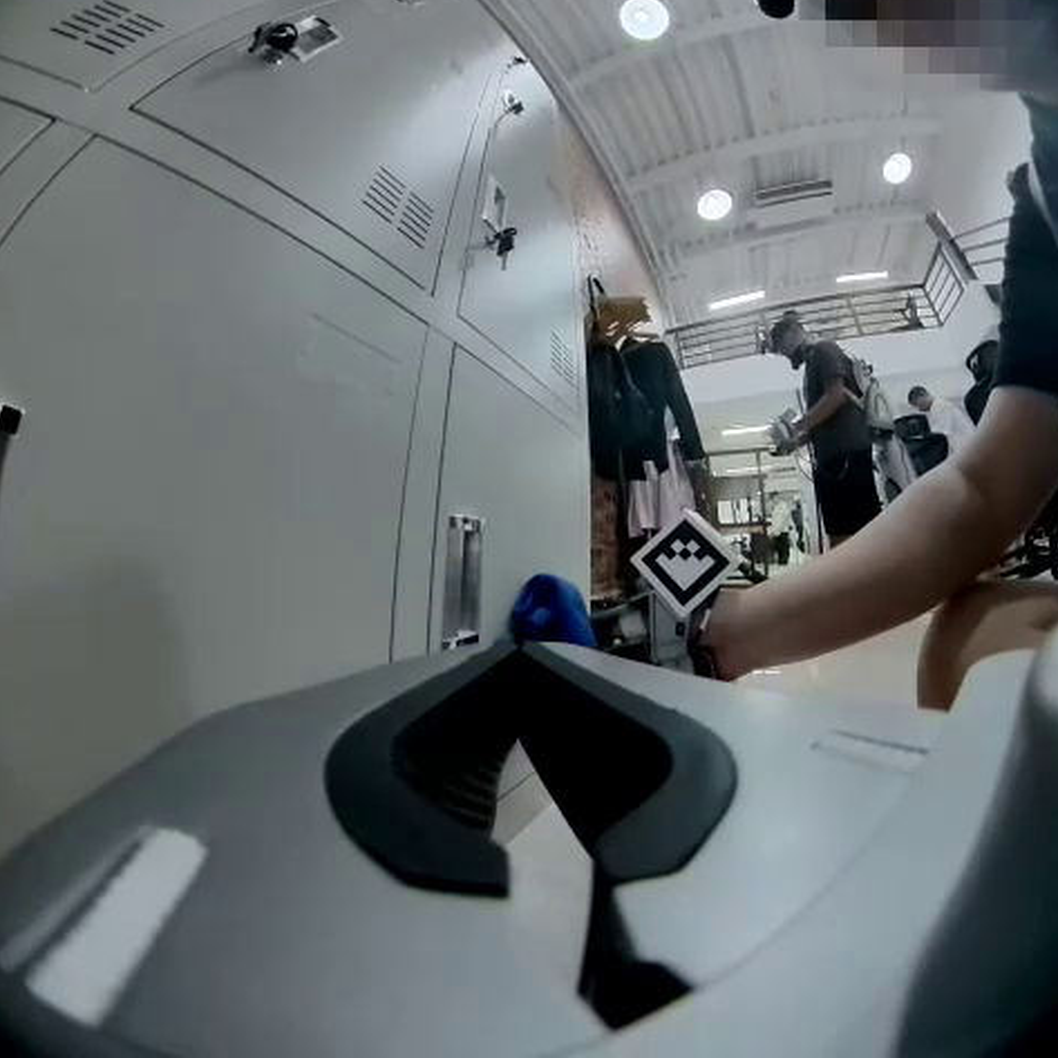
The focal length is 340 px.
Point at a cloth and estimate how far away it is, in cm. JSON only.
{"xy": [551, 611], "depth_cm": 28.2}
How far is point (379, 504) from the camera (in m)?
0.21
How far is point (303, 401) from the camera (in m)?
0.17
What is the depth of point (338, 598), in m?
0.17
